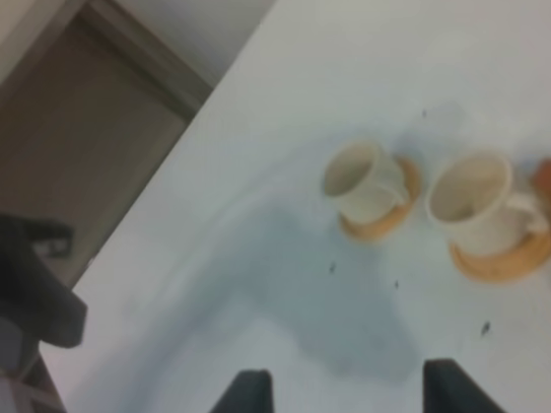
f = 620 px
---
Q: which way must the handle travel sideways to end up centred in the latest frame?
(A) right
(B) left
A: (B)
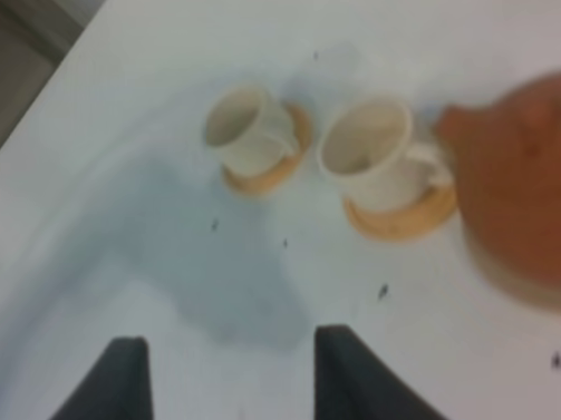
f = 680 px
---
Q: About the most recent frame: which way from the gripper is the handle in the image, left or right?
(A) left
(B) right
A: (B)
